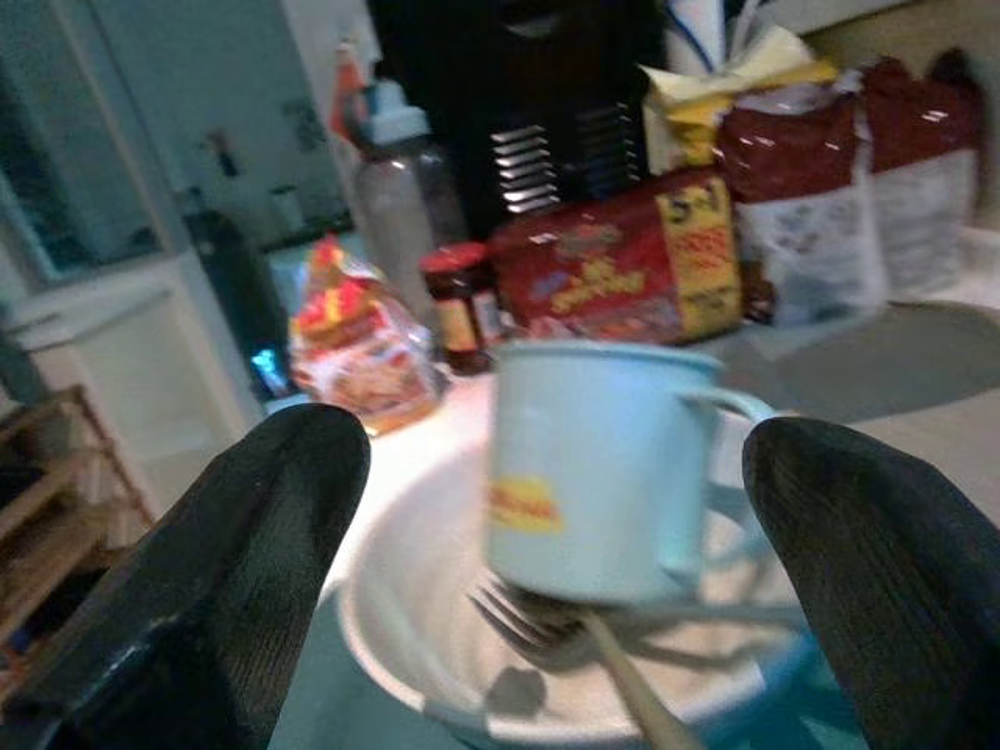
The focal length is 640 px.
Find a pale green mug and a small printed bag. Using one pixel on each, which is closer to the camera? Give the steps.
Pale green mug: at (603, 460), depth ≈ 19.8 cm
Small printed bag: at (352, 342), depth ≈ 47.9 cm
Comparison: 19.8 < 47.9
Closer: pale green mug
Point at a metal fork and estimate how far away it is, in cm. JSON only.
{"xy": [569, 658], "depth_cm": 21.8}
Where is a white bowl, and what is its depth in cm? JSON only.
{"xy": [407, 624], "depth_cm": 22.2}
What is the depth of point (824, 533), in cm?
8.1
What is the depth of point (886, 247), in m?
0.456
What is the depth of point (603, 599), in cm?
19.1
